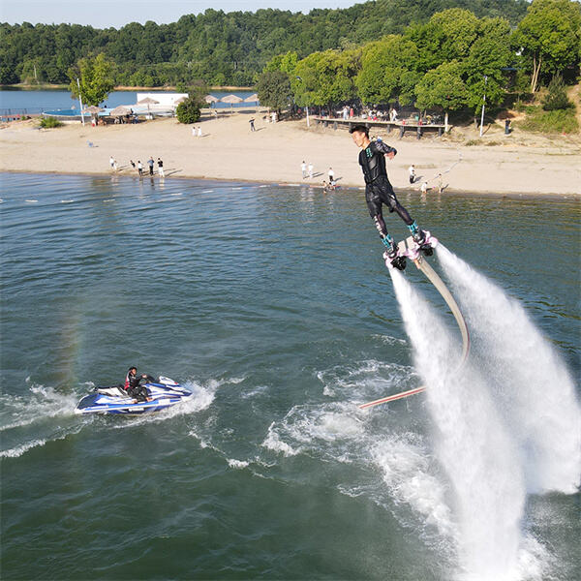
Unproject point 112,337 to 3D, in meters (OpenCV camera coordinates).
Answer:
(-10.90, 2.88, 33.81)

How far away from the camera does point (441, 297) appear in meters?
39.5

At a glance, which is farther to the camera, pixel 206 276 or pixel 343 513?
pixel 206 276

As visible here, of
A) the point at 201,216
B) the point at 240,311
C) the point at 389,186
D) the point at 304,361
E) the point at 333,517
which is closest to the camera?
the point at 389,186

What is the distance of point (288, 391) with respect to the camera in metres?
28.0

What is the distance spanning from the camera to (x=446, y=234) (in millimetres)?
51312

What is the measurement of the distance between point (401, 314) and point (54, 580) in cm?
2526

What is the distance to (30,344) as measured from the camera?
3338cm

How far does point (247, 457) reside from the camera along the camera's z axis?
2334cm

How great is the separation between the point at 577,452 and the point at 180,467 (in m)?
16.9

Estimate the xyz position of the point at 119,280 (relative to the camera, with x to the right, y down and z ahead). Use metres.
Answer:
(-13.40, -0.80, 43.22)

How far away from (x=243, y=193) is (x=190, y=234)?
1810 centimetres

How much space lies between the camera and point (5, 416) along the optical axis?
86.3ft

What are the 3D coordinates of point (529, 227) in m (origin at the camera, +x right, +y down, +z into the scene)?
(22.91, -6.09, 52.91)

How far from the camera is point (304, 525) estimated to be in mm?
19906

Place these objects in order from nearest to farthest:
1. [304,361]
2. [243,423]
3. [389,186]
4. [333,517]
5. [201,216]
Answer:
[389,186], [333,517], [243,423], [304,361], [201,216]

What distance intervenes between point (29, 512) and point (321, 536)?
10974mm

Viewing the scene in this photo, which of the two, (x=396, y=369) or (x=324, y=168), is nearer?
(x=396, y=369)

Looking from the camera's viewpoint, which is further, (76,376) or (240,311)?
(240,311)

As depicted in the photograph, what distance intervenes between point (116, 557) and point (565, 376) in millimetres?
23546

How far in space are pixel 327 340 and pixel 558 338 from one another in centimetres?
1387

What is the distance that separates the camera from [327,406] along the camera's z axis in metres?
26.8

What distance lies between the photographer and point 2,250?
5131 cm
